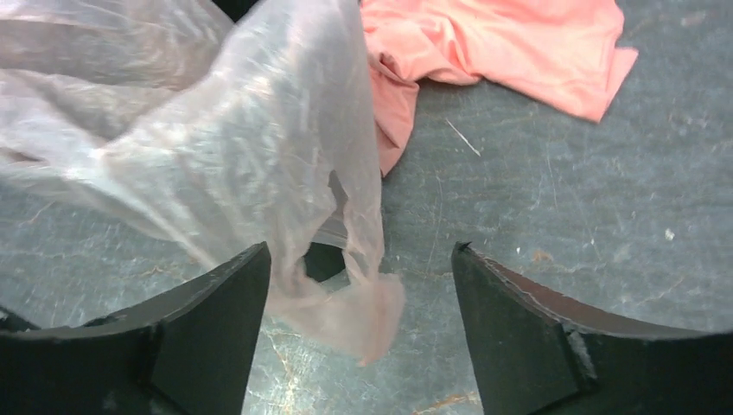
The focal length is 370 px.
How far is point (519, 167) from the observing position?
0.423 m

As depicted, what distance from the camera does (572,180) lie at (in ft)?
1.328

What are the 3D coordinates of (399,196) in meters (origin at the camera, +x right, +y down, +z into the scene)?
(0.041, -0.014, 0.432)

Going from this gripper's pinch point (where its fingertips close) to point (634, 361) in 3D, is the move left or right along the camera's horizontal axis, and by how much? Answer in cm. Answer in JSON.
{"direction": "right", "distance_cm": 3.8}

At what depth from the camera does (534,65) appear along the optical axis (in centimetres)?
46.5

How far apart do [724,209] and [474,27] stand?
1.151 ft

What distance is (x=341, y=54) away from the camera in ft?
0.546

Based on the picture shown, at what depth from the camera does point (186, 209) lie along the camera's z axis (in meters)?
0.148

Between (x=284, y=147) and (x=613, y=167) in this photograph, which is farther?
(x=613, y=167)

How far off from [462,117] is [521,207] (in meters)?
0.138

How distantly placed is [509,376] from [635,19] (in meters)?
0.593

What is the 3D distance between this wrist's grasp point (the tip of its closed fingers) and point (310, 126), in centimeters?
5.8

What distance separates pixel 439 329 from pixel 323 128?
10.27 inches

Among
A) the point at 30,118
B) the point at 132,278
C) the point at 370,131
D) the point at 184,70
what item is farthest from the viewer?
the point at 132,278

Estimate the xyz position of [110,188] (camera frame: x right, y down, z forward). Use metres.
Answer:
(-0.097, -0.008, 0.141)

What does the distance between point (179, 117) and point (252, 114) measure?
2.8 centimetres

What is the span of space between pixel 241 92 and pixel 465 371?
307 millimetres

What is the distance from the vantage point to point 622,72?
451 millimetres

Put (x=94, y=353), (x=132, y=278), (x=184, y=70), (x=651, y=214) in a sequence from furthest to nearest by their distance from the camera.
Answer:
(x=132, y=278)
(x=651, y=214)
(x=184, y=70)
(x=94, y=353)

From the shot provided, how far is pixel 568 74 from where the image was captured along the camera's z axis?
0.448 meters

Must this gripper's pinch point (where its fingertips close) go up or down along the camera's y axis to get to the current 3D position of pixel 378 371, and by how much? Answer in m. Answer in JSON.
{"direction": "down", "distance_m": 0.137}

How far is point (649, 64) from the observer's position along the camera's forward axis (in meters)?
0.456

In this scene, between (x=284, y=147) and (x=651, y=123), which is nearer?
(x=284, y=147)

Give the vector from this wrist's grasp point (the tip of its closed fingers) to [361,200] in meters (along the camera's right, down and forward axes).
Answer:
(0.000, -0.022, 0.065)

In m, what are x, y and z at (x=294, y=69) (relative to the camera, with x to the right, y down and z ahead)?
(-0.029, -0.058, 0.154)

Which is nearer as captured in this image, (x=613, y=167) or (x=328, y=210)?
(x=328, y=210)

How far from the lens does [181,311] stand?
0.080m
